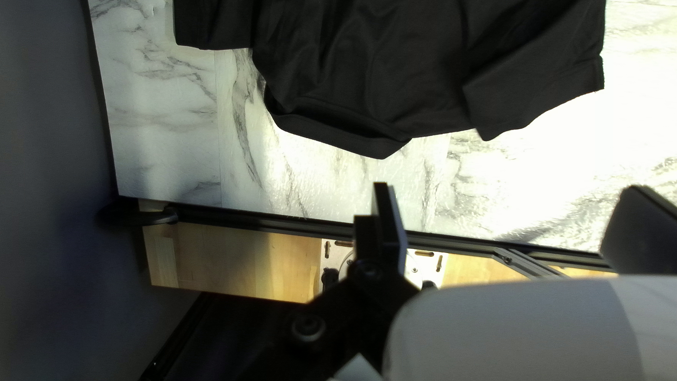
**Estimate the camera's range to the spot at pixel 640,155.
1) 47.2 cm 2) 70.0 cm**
1

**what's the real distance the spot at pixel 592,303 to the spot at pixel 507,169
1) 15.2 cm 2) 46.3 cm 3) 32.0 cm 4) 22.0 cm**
2

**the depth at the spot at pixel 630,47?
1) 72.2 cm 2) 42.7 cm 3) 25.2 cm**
2

